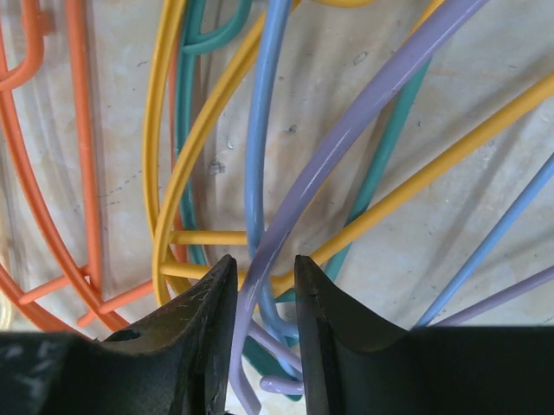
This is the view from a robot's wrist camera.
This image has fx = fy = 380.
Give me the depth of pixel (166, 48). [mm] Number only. 163
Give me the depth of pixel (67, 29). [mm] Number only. 187
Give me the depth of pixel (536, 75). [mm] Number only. 143
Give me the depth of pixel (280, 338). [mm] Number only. 189
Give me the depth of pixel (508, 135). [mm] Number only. 152
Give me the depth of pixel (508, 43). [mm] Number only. 142
